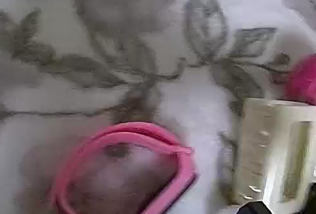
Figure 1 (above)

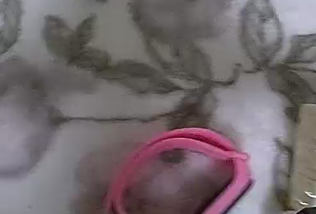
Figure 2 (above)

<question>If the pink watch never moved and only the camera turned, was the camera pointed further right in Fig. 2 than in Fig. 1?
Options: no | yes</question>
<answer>no</answer>
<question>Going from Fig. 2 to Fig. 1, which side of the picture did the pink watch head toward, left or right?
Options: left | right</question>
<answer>left</answer>
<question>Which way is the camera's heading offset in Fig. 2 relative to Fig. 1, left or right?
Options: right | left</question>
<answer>left</answer>
